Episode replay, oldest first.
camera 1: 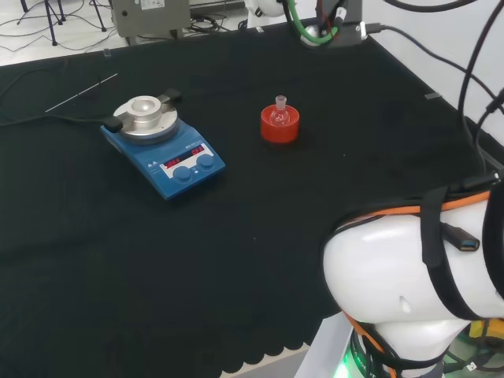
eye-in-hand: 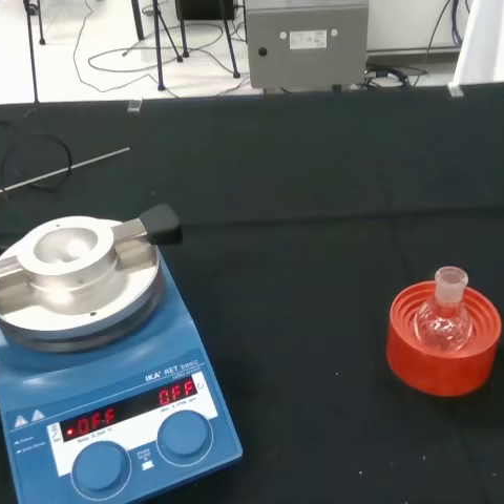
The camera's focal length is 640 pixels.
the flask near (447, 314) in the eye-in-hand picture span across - 4 centimeters
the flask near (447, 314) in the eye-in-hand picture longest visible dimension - 8 centimeters
